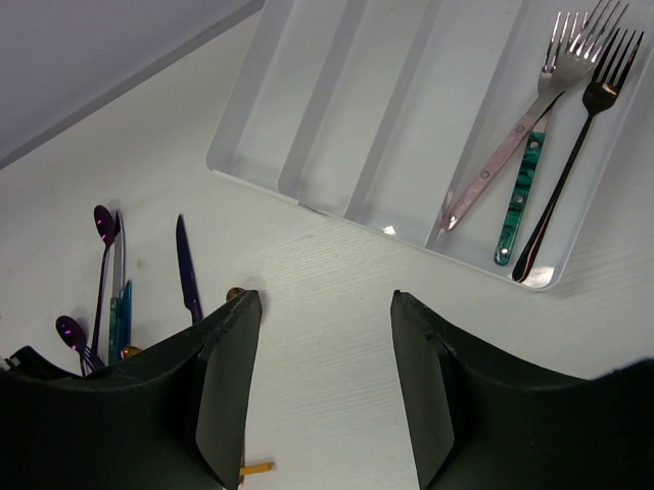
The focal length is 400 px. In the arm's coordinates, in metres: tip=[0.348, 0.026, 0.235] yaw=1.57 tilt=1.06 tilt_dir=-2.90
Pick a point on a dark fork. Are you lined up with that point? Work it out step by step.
Dark fork: at (572, 158)
Spot straight below the gripper: (433, 303)
Offset right in the image ≈ 0.118 m
Offset up in the image ≈ 0.114 m
Image right, in the arm's axes = (cos(yaw), sin(yaw)) = (cos(1.57), sin(1.57)) = (0.001, 1.000)
Image up, in the arm's axes = (-sin(yaw), cos(yaw)) = (-1.000, 0.001)
Move = offset right × image right + offset up × image up = 0.118 × (0.001, 1.000) + 0.114 × (-1.000, 0.001) = (-0.114, 0.118) m
New position = tip + move = (0.348, 0.026) + (-0.114, 0.118) = (0.234, 0.144) m
Distance to move = √((-0.114)² + 0.118²) = 0.164 m
Lined up (within 0.02 m)? 0.164 ≥ 0.02, so no
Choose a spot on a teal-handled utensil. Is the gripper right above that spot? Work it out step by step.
Teal-handled utensil: at (516, 199)
Spot straight below the gripper: (433, 303)
Offset right in the image ≈ 0.074 m
Offset up in the image ≈ 0.084 m
Image right, in the arm's axes = (cos(yaw), sin(yaw)) = (cos(1.57), sin(1.57)) = (0.001, 1.000)
Image up, in the arm's axes = (-sin(yaw), cos(yaw)) = (-1.000, 0.001)
Move = offset right × image right + offset up × image up = 0.074 × (0.001, 1.000) + 0.084 × (-1.000, 0.001) = (-0.084, 0.074) m
New position = tip + move = (0.348, 0.026) + (-0.084, 0.074) = (0.264, 0.100) m
Distance to move = √((-0.084)² + 0.074²) = 0.112 m
Lined up (within 0.02 m)? 0.112 ≥ 0.02, so no
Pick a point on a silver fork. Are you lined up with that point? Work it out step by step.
Silver fork: at (480, 184)
Spot straight below the gripper: (433, 303)
Offset right in the image ≈ 0.047 m
Offset up in the image ≈ 0.102 m
Image right, in the arm's axes = (cos(yaw), sin(yaw)) = (cos(1.57), sin(1.57)) = (0.001, 1.000)
Image up, in the arm's axes = (-sin(yaw), cos(yaw)) = (-1.000, 0.001)
Move = offset right × image right + offset up × image up = 0.047 × (0.001, 1.000) + 0.102 × (-1.000, 0.001) = (-0.102, 0.047) m
New position = tip + move = (0.348, 0.026) + (-0.102, 0.047) = (0.246, 0.073) m
Distance to move = √((-0.102)² + 0.047²) = 0.112 m
Lined up (within 0.02 m)? 0.112 ≥ 0.02, so no
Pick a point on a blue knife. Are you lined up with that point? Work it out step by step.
Blue knife: at (184, 255)
Spot straight below the gripper: (433, 303)
Offset right in the image ≈ -0.293 m
Offset up in the image ≈ 0.061 m
Image right, in the arm's axes = (cos(yaw), sin(yaw)) = (cos(1.57), sin(1.57)) = (0.001, 1.000)
Image up, in the arm's axes = (-sin(yaw), cos(yaw)) = (-1.000, 0.001)
Move = offset right × image right + offset up × image up = -0.293 × (0.001, 1.000) + 0.061 × (-1.000, 0.001) = (-0.061, -0.293) m
New position = tip + move = (0.348, 0.026) + (-0.061, -0.293) = (0.287, -0.267) m
Distance to move = √((-0.061)² + (-0.293)²) = 0.299 m
Lined up (within 0.02 m)? 0.299 ≥ 0.02, so no
